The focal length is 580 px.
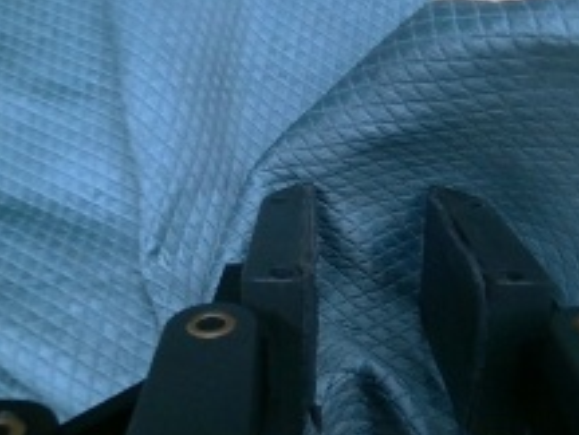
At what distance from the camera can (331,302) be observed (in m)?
0.10

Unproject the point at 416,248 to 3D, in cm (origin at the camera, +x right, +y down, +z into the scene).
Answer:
(2.3, 0.6, 10.3)

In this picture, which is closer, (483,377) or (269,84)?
(483,377)

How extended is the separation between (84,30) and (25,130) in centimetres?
2.8

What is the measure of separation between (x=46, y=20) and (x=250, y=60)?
5.2 centimetres

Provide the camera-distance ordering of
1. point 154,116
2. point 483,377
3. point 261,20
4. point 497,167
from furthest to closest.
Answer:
point 261,20 > point 154,116 > point 497,167 > point 483,377

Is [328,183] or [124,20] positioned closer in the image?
[328,183]

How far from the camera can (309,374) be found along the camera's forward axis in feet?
0.26

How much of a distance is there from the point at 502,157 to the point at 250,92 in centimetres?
5.2

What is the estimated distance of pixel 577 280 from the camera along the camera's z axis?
9.7 cm

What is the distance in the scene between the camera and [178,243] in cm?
10.6

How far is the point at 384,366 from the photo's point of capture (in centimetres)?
9.8

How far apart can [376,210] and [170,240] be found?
0.04 m

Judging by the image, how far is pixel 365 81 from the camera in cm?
9.7

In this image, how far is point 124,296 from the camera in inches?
4.10

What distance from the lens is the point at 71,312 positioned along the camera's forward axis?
0.10 m

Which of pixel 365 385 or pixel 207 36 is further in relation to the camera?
pixel 207 36

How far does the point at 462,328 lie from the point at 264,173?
0.153 feet

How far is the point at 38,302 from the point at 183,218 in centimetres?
2.9

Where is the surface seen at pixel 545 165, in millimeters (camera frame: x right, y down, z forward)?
(41, -8, 92)

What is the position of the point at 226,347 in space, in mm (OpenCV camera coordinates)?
(-7, 15, 68)

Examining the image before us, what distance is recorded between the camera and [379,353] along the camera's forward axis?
99mm

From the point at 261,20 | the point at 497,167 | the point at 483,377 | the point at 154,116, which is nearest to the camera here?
the point at 483,377
